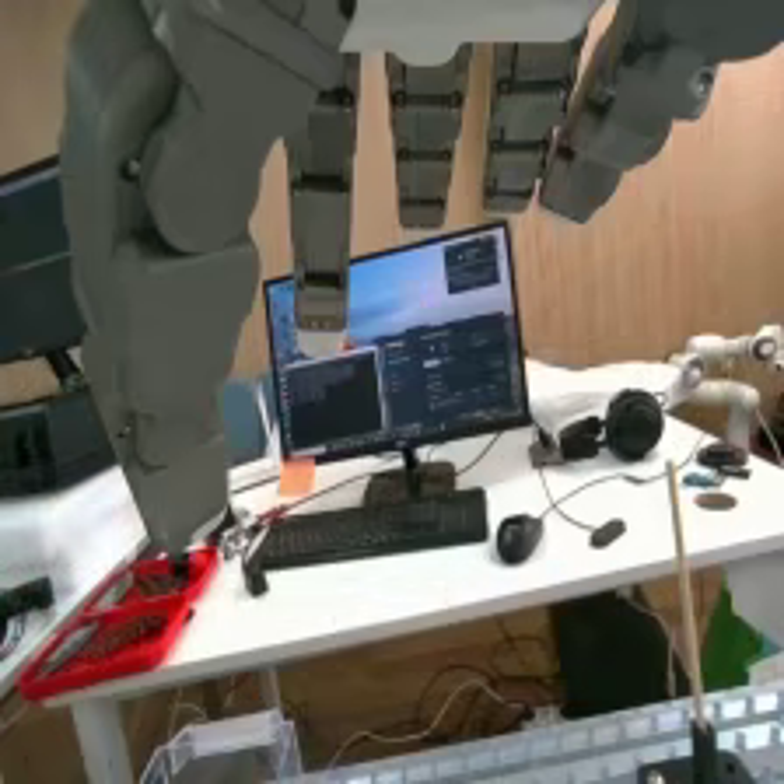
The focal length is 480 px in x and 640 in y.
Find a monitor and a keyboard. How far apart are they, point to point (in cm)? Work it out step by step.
Monitor: pixel (432, 351), depth ~ 101.5 cm
Keyboard: pixel (460, 519), depth ~ 85.3 cm
Offset in the image plane ~ 23.8 cm
Depth offset = 101.5 - 85.3 = 16.2 cm
Total distance = sqrt(offset in the image plane**2 + depth offset**2) = sqrt(23.8**2 + 16.2**2) = 28.8 cm
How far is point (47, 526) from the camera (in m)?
0.931
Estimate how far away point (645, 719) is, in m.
0.374
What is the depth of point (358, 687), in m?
1.741
